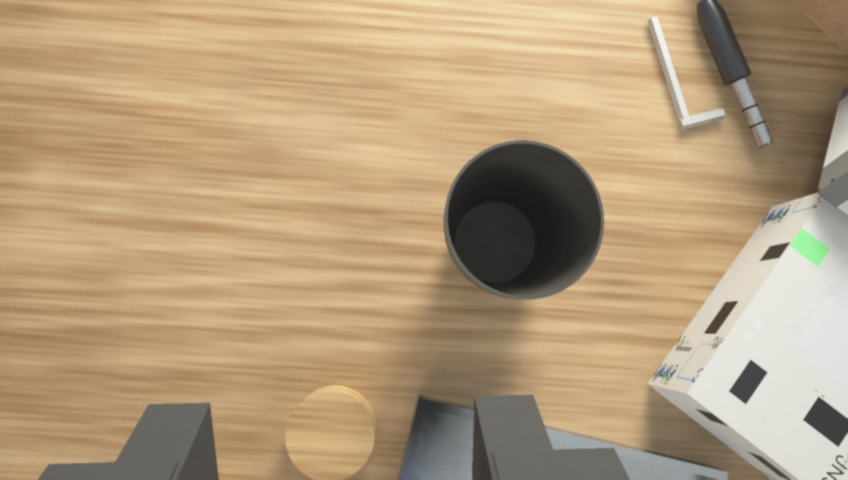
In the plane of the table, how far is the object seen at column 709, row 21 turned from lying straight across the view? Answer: 70 deg.
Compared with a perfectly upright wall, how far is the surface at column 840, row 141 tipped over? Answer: 0 deg.
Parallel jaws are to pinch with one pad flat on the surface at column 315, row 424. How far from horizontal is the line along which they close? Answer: 90 deg.
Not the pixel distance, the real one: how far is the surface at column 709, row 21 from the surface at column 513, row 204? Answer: 11.2 centimetres.
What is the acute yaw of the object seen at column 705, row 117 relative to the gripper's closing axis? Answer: 76 deg.
